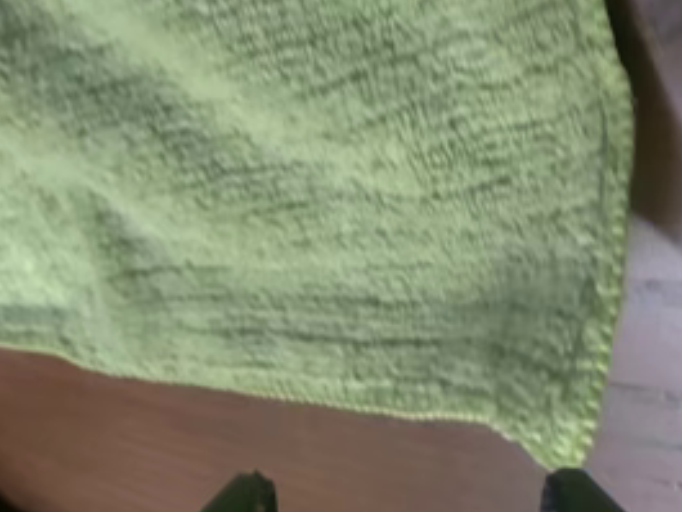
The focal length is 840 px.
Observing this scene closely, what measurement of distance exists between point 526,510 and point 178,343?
84 mm

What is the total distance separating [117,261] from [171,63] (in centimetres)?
5.6

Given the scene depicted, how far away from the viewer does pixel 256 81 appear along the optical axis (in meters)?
0.14

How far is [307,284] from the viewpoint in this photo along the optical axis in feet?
0.54

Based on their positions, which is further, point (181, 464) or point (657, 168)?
point (181, 464)

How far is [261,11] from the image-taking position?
13.6 cm

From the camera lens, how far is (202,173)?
0.16 meters

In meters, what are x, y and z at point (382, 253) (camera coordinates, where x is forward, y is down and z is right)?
(0.149, -0.001, 0.008)

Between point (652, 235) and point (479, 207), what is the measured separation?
0.03m

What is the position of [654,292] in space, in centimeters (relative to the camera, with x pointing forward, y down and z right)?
(12.3, 0.5, 4.8)

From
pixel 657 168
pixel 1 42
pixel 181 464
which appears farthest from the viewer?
pixel 181 464

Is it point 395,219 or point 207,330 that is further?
point 207,330

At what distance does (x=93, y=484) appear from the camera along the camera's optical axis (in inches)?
11.63

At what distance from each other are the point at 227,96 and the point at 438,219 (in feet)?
0.14

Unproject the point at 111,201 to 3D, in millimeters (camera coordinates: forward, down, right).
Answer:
(183, -12, -49)

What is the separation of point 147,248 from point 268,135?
0.174ft

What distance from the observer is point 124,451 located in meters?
0.27

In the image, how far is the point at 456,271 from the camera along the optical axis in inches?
5.53

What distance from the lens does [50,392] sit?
0.27 meters

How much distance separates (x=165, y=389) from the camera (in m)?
0.23

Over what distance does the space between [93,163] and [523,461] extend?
105mm

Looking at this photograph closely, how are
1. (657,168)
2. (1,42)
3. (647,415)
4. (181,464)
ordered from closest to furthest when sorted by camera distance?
(657,168)
(647,415)
(1,42)
(181,464)
